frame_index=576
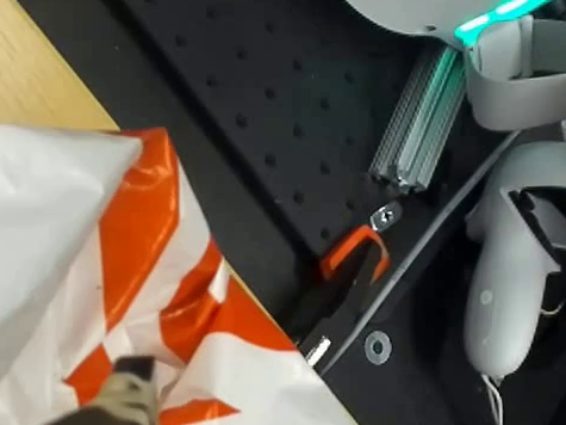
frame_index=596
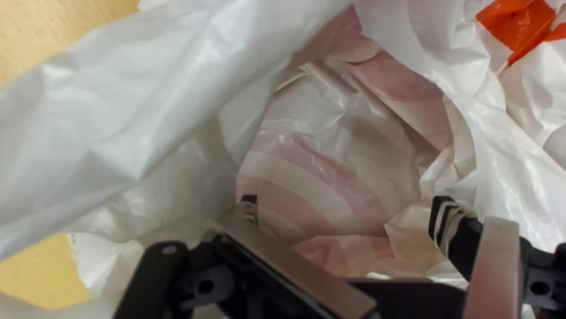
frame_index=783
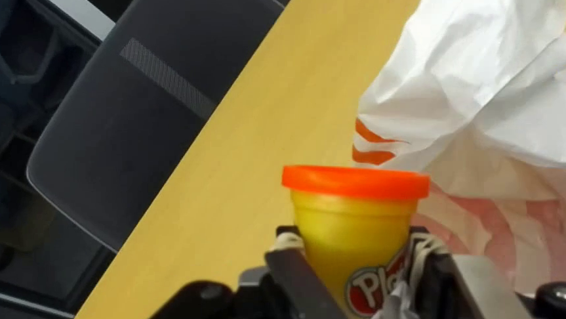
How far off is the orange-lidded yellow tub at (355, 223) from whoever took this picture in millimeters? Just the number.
145
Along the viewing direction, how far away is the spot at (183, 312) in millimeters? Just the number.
105
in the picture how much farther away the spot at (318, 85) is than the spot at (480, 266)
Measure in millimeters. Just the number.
466
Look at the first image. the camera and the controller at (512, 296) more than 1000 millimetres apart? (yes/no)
no
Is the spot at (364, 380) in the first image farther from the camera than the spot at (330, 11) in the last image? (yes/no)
no
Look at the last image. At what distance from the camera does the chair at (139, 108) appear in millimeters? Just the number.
811
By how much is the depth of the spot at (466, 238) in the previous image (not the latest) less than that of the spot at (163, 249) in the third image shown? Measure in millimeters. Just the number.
491
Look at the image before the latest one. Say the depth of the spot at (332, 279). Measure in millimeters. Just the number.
84
